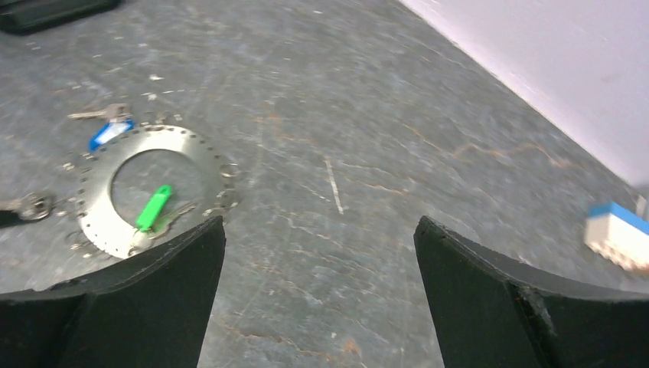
fingertips → the green key (inches) ... 8.9
